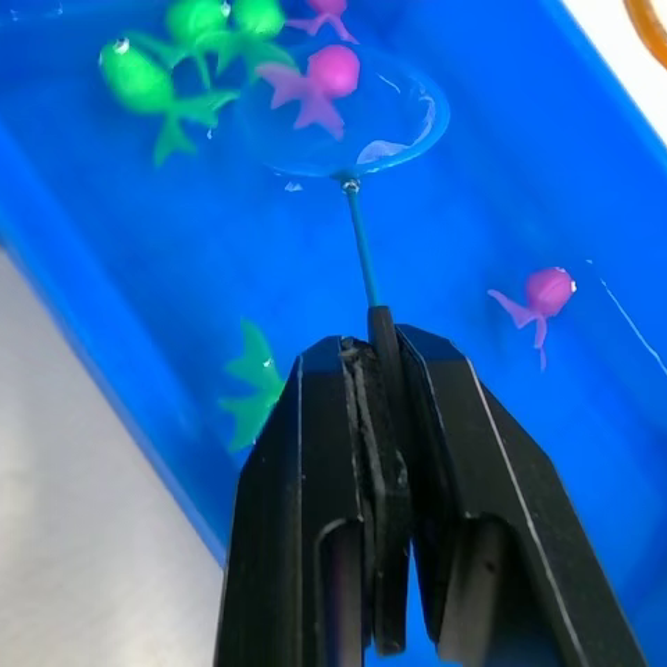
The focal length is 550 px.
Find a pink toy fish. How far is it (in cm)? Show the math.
Pixel: (323, 75)
Edges: (255, 70), (350, 95)
Apparent size = √((350 − 255)² + (95 − 70)²) = 98 px
Actual size ≈ 3.1 cm
Depth = focal length × actual size ÷ apparent size = 550 × 3.1 ÷ 98 = 17.4 cm
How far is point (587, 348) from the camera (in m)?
0.224
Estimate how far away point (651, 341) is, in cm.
21.1
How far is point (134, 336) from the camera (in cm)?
10.1
